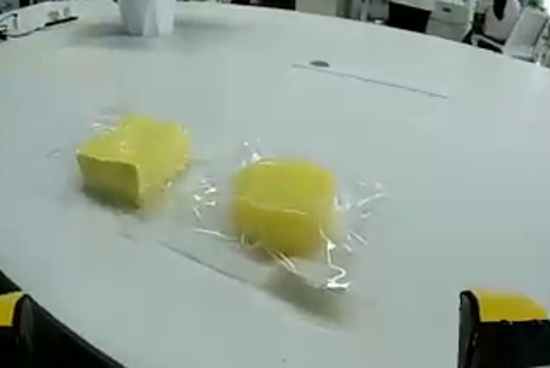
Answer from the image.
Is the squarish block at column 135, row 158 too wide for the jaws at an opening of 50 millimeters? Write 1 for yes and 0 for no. 1
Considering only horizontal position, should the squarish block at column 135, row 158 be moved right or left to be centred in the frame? right
